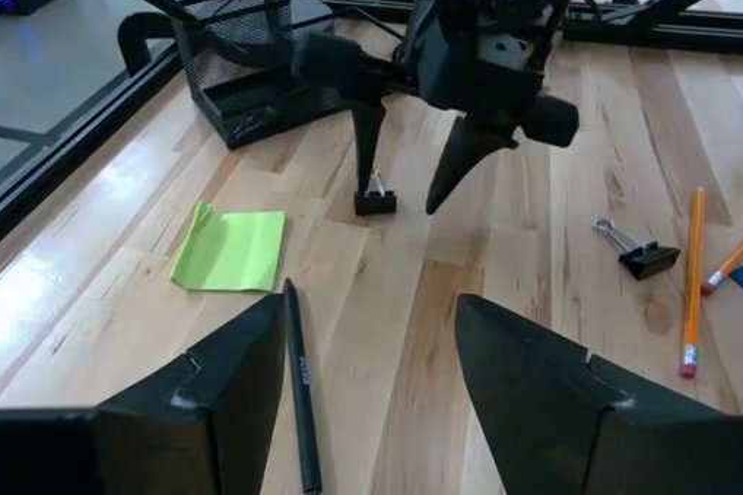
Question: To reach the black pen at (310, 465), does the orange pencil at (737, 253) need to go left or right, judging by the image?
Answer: Left.

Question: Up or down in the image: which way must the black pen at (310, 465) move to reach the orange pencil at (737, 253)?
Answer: Up.

